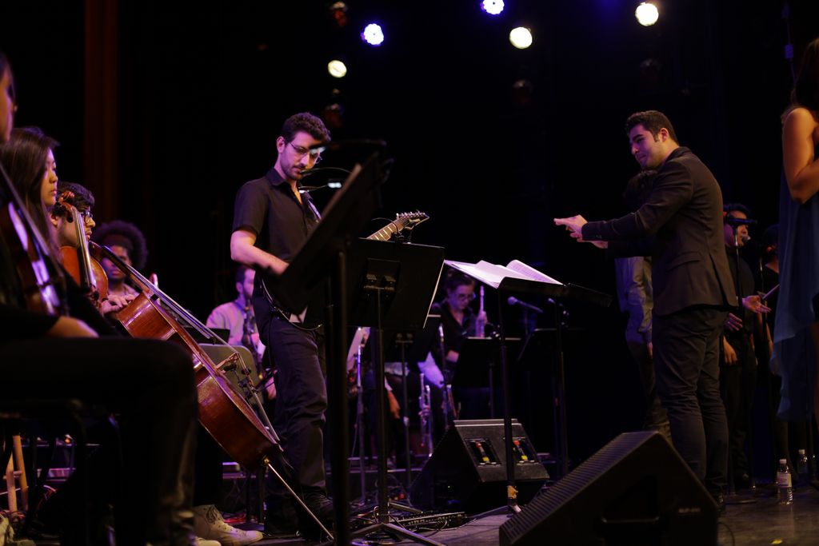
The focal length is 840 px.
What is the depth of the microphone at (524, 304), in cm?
812.5
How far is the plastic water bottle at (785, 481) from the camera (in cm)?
512.1
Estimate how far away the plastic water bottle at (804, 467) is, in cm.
593.8
